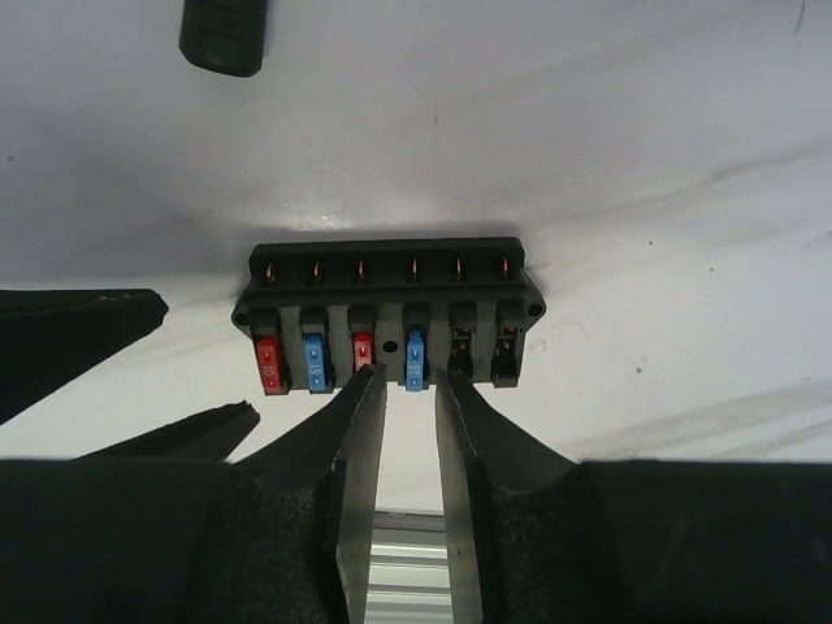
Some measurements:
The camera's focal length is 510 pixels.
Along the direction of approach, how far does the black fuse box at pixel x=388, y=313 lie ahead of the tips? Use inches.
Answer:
0.9 inches
